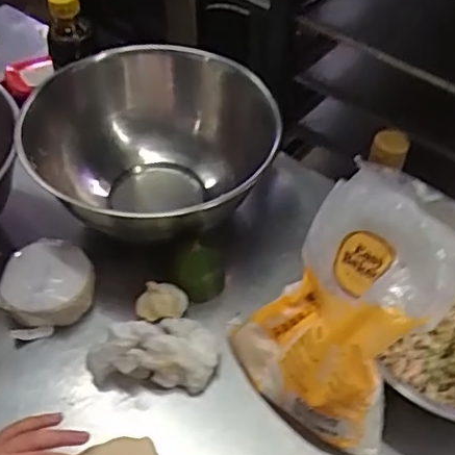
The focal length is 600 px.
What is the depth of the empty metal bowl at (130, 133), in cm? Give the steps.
Edges: (16, 143), (280, 143)
True span ~ 30.2 cm
Span in the image = 280 - 16 = 264 px
Depth = focal length * true span / span in the image = 600 * 30.2 / 264 = 68.6 cm
